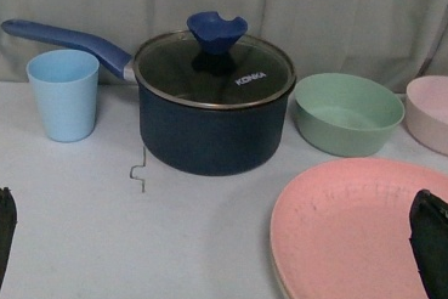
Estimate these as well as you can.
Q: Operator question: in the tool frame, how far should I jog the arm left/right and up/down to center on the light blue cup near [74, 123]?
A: 10.0 cm to the left, 22.6 cm down
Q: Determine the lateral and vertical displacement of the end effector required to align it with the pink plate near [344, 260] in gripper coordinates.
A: 14.4 cm to the right, 25.0 cm down
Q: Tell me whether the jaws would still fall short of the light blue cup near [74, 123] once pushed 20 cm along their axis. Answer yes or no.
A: yes
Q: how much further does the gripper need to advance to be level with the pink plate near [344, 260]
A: 19.7 cm
